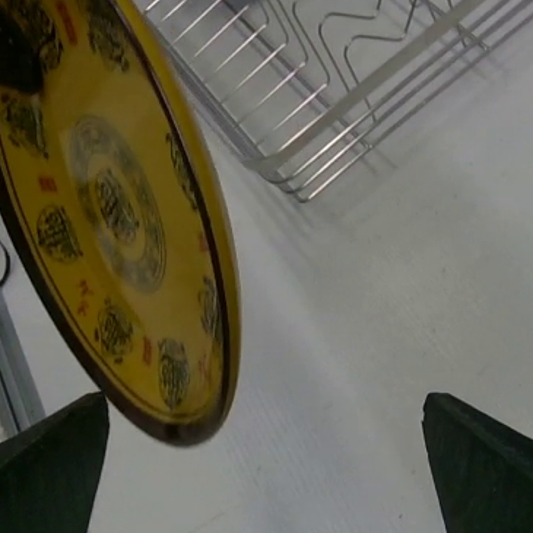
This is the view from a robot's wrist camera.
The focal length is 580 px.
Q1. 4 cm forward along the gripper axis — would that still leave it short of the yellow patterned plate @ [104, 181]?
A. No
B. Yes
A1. B

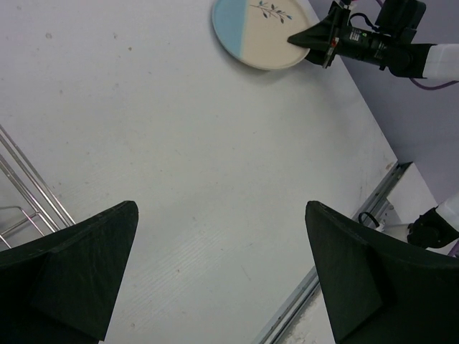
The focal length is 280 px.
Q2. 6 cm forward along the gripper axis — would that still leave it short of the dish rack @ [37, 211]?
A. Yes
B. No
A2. A

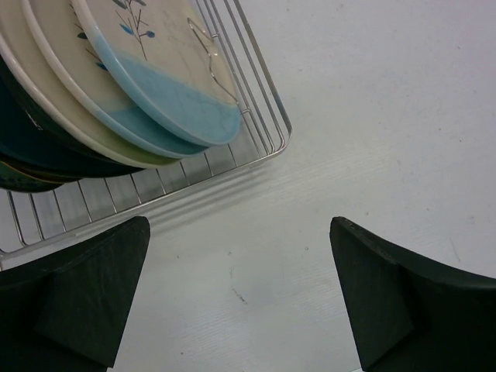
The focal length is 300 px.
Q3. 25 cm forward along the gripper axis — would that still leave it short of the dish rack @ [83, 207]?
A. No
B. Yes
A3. A

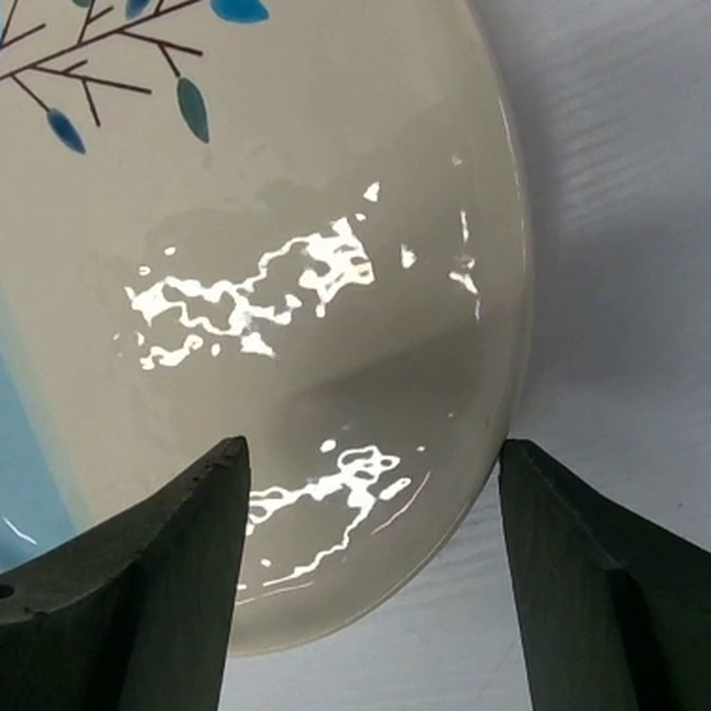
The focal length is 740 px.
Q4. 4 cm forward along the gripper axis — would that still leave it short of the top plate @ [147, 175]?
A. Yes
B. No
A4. A

